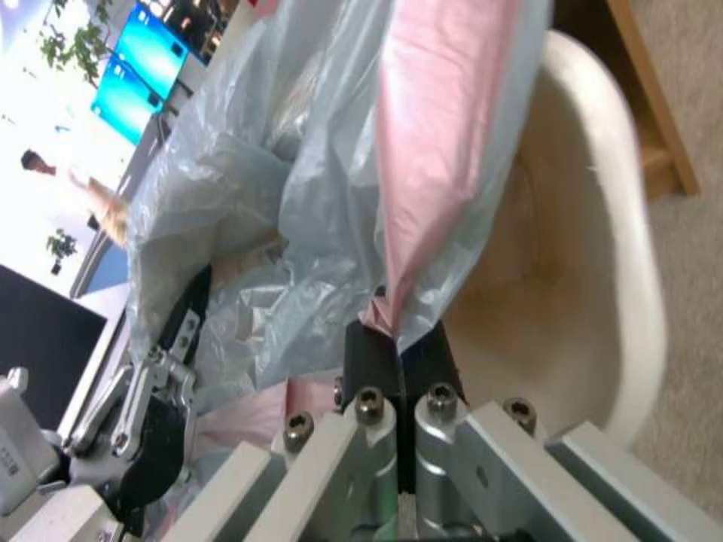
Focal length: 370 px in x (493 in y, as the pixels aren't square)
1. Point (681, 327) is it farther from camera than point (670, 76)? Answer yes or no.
No
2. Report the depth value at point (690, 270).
41.0cm
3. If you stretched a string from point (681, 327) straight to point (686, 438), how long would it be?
9.3cm
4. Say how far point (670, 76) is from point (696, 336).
29.8cm
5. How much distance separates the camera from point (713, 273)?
39.5cm
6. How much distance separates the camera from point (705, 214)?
42.0cm
